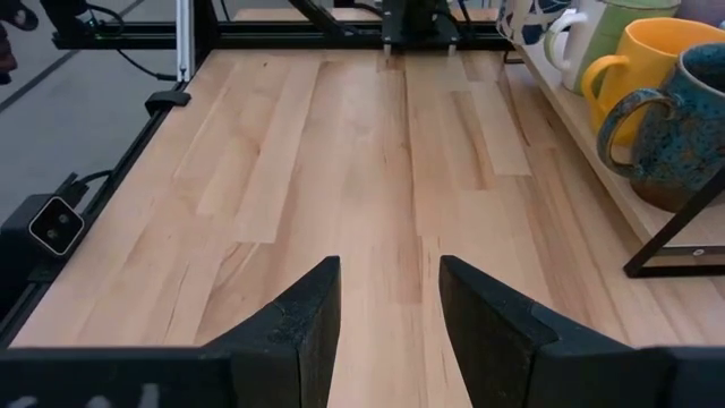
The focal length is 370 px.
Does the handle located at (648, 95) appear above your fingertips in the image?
Yes.
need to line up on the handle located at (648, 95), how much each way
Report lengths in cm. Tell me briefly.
About 19.5 centimetres right and 3.8 centimetres up.
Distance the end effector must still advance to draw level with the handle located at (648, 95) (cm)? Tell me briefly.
Estimated 17.5 centimetres.
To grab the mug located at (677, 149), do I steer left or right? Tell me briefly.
For the mug located at (677, 149), it's right.
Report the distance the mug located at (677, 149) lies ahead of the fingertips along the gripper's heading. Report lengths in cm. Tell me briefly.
It's 17.7 centimetres.
